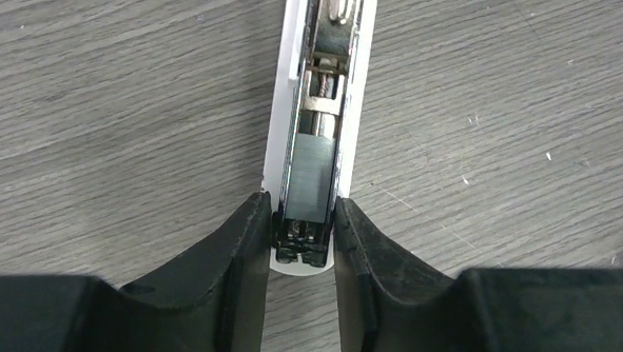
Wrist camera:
Operator: Guess how far the spot at pixel x=274, y=245 is from the lens. Round it.
Robot: The camera is 15 cm from the spot at pixel x=274, y=245.
Operator: Guess how far the spot at pixel x=288, y=302 is from the lens. Round it.
Robot: The camera is 16 cm from the spot at pixel x=288, y=302.
Operator: Guess how far the spot at pixel x=389, y=286 is from the lens. Round it.
Robot: The camera is 8 cm from the spot at pixel x=389, y=286.
Operator: Guess how far the spot at pixel x=305, y=310 is from the lens. Round it.
Robot: The camera is 17 cm from the spot at pixel x=305, y=310.
Operator: Guess how far the spot at pixel x=307, y=111 is from the lens. Round it.
Robot: The camera is 13 cm from the spot at pixel x=307, y=111.
